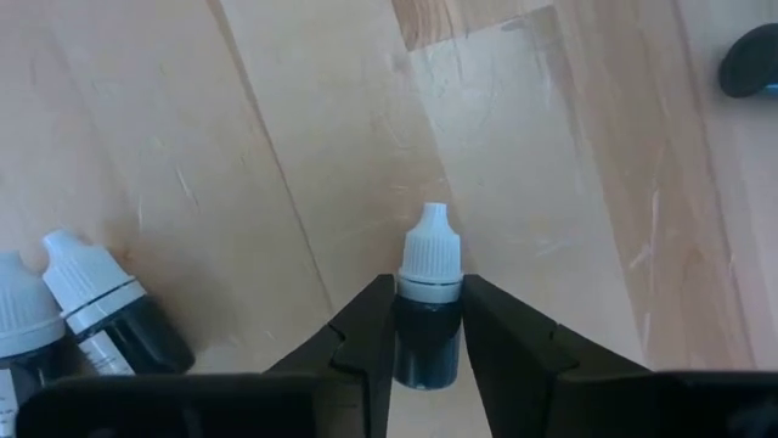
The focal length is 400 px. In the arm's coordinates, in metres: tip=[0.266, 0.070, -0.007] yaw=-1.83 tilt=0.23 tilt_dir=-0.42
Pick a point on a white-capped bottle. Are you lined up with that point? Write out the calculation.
White-capped bottle: pixel (428, 292)
Where the gripper would land: (428, 288)
Offset right in the image ≈ -0.002 m
Offset up in the image ≈ 0.003 m
Image right, in the arm's axes = (cos(yaw), sin(yaw)) = (cos(-1.83), sin(-1.83)) = (-0.256, -0.967)
Image up, in the arm's axes = (-sin(yaw), cos(yaw)) = (0.967, -0.256)
Move = offset right * image right + offset up * image up = -0.002 * (-0.256, -0.967) + 0.003 * (0.967, -0.256) = (0.003, 0.001) m
Target = tip + move = (0.266, 0.070) + (0.003, 0.001) = (0.269, 0.071) m
Length of the move = sqrt(0.003^2 + 0.001^2) = 0.003 m
Lined up (within 0.02 m)? 0.003 < 0.02, so yes
